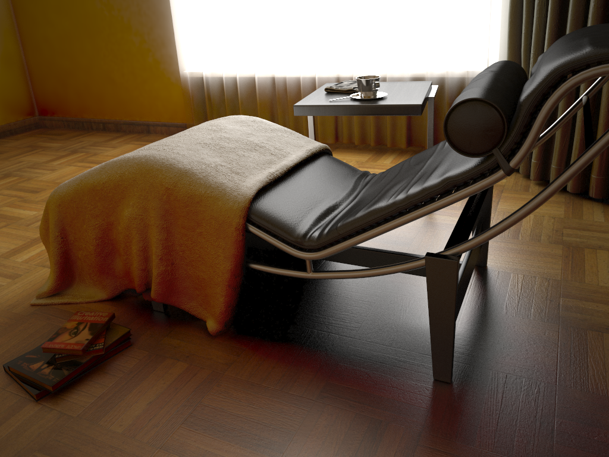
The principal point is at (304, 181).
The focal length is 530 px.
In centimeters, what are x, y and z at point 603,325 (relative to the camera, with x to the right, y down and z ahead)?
(83, 40, 146)

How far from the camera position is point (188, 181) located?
4.84 ft

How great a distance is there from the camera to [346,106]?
201 centimetres

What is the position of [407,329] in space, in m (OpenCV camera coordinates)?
(0.29, 0.43, 1.51)

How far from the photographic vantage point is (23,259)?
6.93 ft

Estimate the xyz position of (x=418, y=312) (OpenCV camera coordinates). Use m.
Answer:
(0.34, 0.39, 1.58)

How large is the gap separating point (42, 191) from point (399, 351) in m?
2.31

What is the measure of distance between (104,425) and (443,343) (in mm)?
826

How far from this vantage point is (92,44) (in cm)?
402

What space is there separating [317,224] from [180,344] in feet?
1.73

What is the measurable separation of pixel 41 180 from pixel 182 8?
4.56 ft

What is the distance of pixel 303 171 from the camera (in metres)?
1.71

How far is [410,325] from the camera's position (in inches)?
59.9

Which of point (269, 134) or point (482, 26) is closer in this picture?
point (269, 134)

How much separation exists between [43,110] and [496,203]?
385 centimetres

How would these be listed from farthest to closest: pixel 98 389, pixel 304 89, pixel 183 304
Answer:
pixel 304 89 > pixel 183 304 > pixel 98 389

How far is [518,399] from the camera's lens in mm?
1227

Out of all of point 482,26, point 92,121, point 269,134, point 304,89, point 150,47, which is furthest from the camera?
point 92,121

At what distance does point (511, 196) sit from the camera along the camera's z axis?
94.0 inches

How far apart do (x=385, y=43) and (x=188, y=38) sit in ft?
4.43

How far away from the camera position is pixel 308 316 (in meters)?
1.60

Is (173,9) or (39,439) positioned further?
(173,9)

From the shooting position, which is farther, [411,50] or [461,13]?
[411,50]
